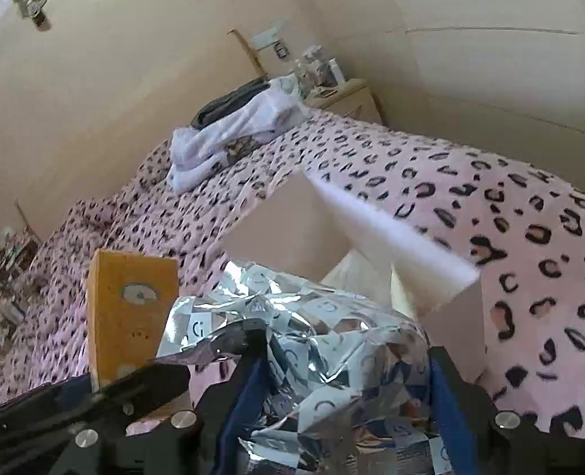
The actual distance between pixel <544, 449> and pixel <234, 276> is close to 12 centimeters.
Between pixel <391, 205> and pixel <408, 149>, the one lying at greater depth is pixel <408, 149>.
Measured in 3D, the distance from pixel <210, 454> to pixel <484, 251> is 39 centimeters.
Out of pixel <484, 251> and pixel <234, 276>, closest to the camera is pixel <234, 276>.
Seen from the camera, pixel <544, 449> lies at a depth of 5 centimeters.
The camera is separated from pixel <224, 316> by 12 centimeters.
